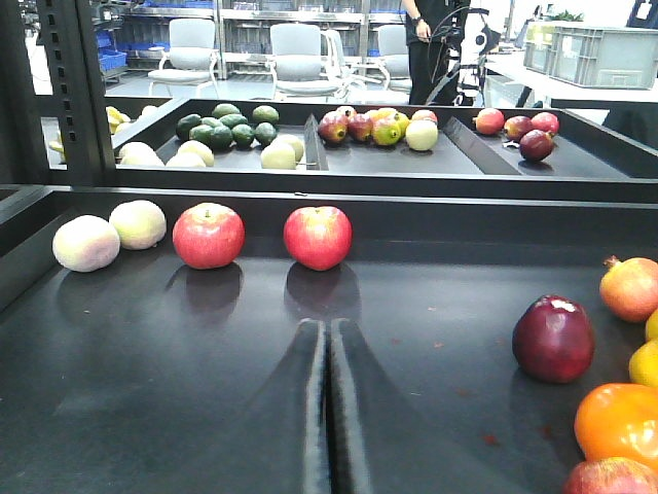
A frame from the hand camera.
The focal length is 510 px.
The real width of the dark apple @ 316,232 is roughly 10 centimeters.
